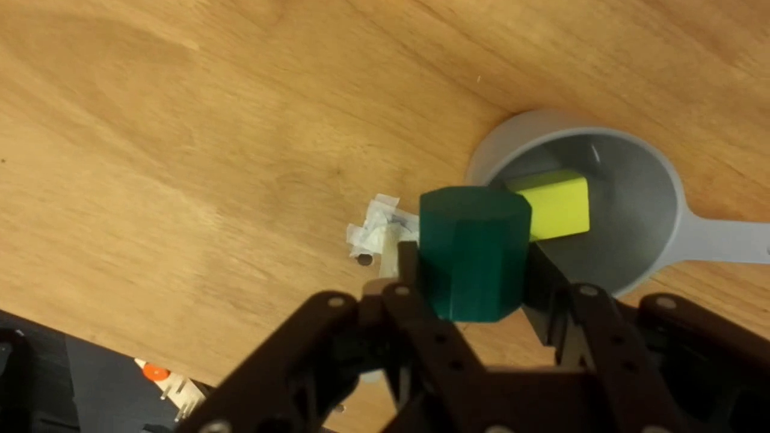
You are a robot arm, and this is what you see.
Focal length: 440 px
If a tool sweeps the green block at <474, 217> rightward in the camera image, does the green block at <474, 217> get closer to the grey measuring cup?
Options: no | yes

yes

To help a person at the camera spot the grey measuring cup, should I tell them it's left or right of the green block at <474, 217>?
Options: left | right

right

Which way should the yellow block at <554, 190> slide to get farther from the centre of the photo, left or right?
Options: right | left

right

